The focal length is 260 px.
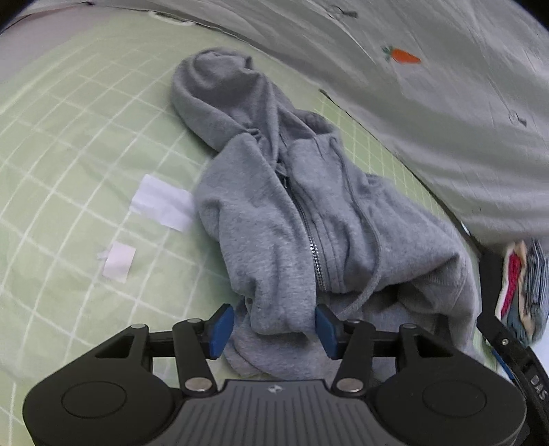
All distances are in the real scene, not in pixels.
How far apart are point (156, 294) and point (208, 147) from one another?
14.0 centimetres

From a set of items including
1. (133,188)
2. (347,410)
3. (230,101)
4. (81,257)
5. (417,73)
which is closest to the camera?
(347,410)

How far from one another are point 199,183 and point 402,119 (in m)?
0.445

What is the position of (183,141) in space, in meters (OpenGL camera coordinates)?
(-0.078, 0.097, -0.216)

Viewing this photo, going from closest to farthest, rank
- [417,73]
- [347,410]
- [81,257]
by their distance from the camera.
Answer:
1. [347,410]
2. [81,257]
3. [417,73]

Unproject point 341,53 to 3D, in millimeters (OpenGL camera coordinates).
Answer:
(124, 344, -355)

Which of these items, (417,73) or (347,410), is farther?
(417,73)

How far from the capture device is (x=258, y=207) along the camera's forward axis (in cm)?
17.3

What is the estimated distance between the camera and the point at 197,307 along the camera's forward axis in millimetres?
180

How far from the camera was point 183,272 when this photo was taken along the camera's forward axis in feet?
0.601

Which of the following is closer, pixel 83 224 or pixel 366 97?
pixel 83 224

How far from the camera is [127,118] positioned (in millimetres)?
194

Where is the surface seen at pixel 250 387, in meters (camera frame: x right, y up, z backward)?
(-0.005, -0.035, -0.061)

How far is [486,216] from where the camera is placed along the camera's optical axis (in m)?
0.535

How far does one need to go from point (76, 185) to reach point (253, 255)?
0.489 feet

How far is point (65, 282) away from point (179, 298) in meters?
0.086

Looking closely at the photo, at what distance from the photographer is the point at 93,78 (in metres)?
0.183

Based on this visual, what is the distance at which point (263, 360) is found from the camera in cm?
15.9

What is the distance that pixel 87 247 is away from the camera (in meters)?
0.153

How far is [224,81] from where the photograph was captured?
0.680 feet

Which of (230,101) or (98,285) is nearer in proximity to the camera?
(98,285)

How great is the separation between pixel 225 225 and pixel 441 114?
49.5 cm

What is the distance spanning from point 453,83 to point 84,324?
0.598 meters
